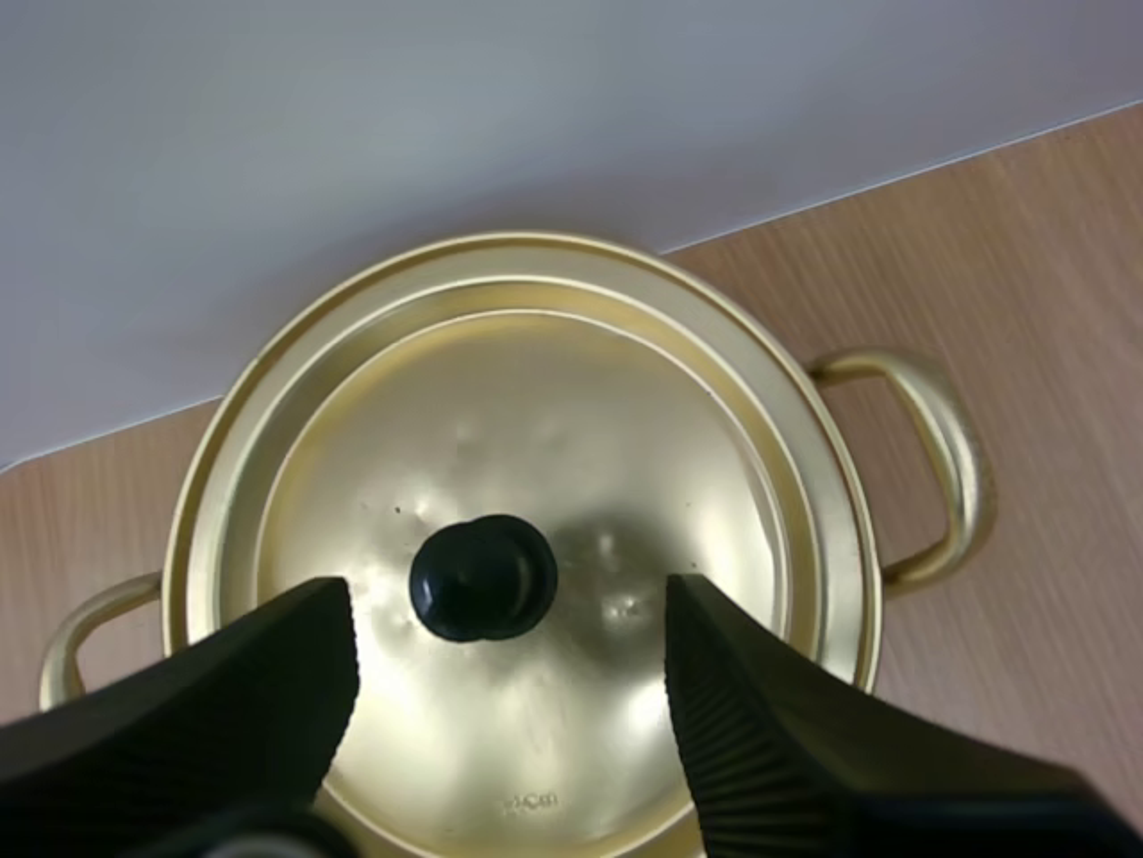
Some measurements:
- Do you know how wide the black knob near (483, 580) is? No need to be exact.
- 3 cm
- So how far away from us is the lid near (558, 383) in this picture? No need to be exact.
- 17 cm
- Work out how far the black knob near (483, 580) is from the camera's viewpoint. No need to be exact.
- 14 cm
